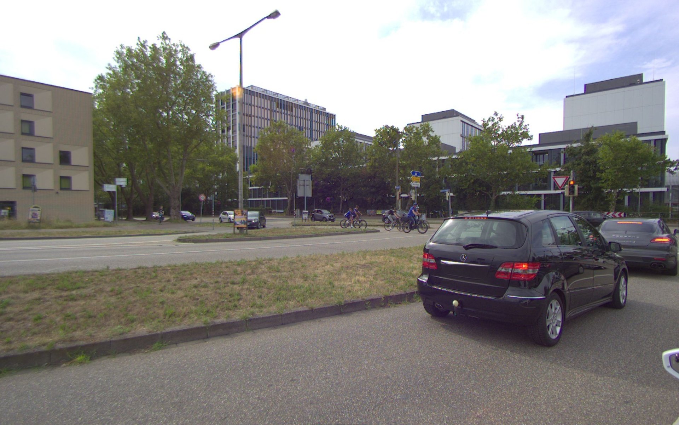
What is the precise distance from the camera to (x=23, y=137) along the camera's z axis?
121 ft

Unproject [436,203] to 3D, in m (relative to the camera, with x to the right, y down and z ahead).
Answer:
(14.05, -1.69, 51.91)

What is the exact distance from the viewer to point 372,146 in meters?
50.1

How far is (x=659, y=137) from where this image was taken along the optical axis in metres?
48.8

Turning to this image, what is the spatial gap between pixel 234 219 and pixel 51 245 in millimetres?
7314

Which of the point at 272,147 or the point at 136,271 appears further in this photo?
the point at 272,147

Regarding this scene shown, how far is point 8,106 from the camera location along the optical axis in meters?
36.0

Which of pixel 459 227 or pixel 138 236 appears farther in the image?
pixel 138 236

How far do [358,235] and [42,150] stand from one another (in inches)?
1581

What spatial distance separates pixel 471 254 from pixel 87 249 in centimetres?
1125

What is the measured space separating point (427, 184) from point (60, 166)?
45910mm

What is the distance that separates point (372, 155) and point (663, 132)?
4046cm

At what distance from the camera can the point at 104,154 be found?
182ft

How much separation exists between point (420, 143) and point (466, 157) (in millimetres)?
7960

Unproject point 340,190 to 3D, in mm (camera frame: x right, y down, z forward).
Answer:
(-226, -3957, 58041)

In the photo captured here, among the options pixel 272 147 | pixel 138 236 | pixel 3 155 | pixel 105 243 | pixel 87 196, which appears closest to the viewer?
pixel 105 243

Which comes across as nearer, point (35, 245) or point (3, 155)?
point (35, 245)

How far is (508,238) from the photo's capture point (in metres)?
4.58

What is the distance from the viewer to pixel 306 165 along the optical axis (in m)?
64.0

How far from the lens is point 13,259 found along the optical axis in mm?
8297

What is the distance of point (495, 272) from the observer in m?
4.14

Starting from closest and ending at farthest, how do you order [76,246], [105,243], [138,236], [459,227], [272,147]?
[459,227] → [76,246] → [105,243] → [138,236] → [272,147]

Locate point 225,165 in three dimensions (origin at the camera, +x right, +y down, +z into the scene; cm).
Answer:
(-2564, -1052, 7651)
